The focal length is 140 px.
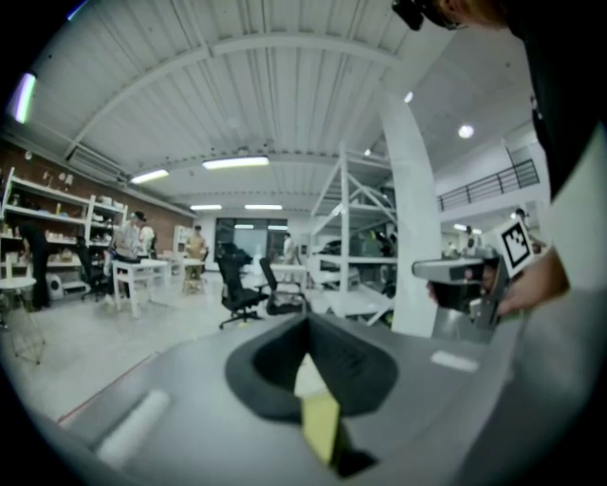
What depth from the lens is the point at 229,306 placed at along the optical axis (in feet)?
4.95

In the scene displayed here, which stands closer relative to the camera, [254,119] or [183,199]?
[254,119]

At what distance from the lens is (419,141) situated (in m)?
0.86

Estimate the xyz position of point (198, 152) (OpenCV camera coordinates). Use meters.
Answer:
(-2.051, -1.770, 2.095)

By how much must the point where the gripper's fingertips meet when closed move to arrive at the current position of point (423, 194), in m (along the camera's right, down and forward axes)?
(0.846, -0.413, 0.716)

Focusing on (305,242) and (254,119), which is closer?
(254,119)

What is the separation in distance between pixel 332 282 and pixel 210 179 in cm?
394.2

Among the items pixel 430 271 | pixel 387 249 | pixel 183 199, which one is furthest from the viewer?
pixel 183 199

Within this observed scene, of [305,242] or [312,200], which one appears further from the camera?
[305,242]

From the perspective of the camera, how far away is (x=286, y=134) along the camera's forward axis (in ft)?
6.33

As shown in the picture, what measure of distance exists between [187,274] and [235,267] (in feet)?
7.36

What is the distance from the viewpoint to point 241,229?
187.00 inches

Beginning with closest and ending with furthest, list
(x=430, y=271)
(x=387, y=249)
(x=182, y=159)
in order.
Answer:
1. (x=430, y=271)
2. (x=387, y=249)
3. (x=182, y=159)

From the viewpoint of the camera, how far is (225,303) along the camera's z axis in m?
1.54

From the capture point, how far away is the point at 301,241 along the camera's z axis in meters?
5.42

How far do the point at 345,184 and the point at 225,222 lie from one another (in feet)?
15.87

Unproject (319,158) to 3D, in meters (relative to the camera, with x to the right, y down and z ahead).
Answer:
(0.263, -1.585, 2.425)

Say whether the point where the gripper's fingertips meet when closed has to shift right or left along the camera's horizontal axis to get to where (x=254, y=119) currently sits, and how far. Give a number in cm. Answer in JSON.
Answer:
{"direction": "left", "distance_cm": 72.1}

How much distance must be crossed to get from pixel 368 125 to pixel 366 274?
3.35 m

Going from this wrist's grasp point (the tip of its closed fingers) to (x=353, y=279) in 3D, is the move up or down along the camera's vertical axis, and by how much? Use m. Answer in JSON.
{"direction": "down", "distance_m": 0.360}

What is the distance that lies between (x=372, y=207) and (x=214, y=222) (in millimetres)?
5366

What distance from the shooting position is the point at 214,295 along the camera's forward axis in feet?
9.12

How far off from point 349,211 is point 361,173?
459 mm

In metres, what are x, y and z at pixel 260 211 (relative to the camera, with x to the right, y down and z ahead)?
(-1.616, -1.184, 4.966)

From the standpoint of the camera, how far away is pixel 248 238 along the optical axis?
4776 mm

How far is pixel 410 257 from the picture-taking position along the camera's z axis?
86.7cm

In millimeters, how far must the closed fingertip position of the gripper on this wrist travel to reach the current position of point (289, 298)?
1580
